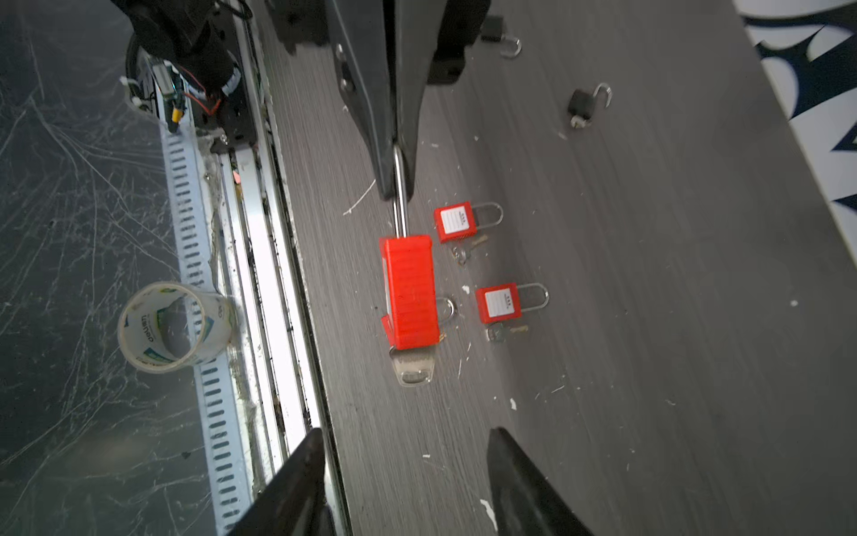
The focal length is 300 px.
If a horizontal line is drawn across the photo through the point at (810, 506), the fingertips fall above it.
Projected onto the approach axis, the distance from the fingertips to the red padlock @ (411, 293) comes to 46 millimeters.
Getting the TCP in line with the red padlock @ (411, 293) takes 2 millimeters to the right and 23 millimeters up.
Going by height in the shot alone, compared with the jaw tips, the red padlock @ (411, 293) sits higher.
